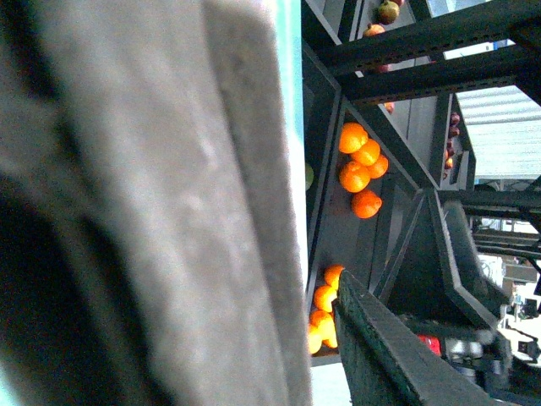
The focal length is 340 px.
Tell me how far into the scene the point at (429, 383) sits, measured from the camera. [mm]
The camera is 59 millimetres from the point at (429, 383).

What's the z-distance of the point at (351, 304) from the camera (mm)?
Roughly 81 millimetres from the viewpoint.

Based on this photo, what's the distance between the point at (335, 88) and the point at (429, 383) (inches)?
Roughly 35.8 inches in a straight line.

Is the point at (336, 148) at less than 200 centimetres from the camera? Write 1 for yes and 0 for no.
1

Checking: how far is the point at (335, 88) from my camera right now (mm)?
That's 887 millimetres.

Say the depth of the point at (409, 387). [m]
Approximately 0.060 metres.

